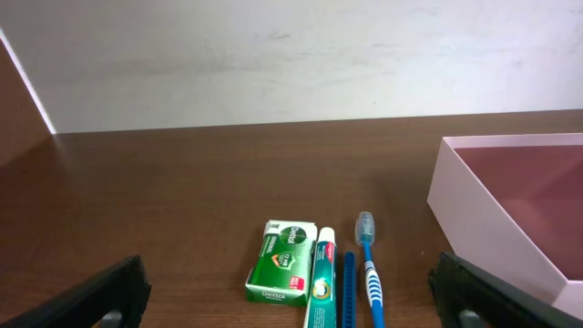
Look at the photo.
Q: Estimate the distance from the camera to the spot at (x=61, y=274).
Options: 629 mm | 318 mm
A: 318 mm
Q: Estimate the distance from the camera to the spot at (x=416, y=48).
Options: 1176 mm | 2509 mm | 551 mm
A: 551 mm
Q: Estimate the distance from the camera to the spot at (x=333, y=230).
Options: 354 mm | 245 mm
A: 354 mm
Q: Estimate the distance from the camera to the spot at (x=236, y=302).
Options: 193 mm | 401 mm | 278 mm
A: 278 mm
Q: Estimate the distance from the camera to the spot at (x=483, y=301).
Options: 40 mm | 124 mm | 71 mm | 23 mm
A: 71 mm
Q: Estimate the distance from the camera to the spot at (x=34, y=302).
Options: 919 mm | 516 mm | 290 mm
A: 290 mm
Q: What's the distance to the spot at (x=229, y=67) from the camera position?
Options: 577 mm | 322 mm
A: 577 mm
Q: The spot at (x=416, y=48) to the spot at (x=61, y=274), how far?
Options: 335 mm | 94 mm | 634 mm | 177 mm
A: 634 mm
